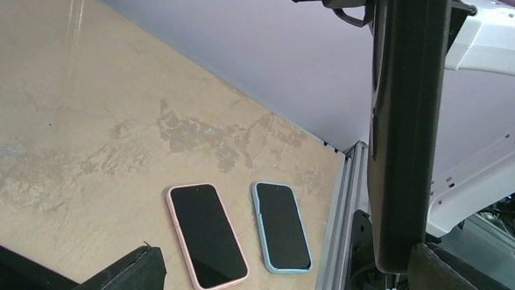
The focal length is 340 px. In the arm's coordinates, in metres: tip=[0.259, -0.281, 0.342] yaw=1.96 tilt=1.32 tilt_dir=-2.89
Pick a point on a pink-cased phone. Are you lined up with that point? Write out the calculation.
Pink-cased phone: at (197, 286)
Going straight down, the gripper lands: below the image
Error right in the image ≈ 0.049 m
Error up in the image ≈ 0.140 m
Image right, in the arm's axes = (cos(yaw), sin(yaw)) = (cos(1.96), sin(1.96)) = (-0.379, 0.925)
Image up, in the arm's axes = (-sin(yaw), cos(yaw)) = (-0.925, -0.379)
Move = error right · image right + error up · image up = 0.049 · (-0.379, 0.925) + 0.140 · (-0.925, -0.379) = (-0.148, -0.008) m
New position = tip + move = (0.259, -0.281) + (-0.148, -0.008) = (0.111, -0.289) m
Length of the move = √((-0.148)² + (-0.008)²) = 0.148 m
Lined up (within 0.02 m)? 0.148 ≥ 0.02, so no
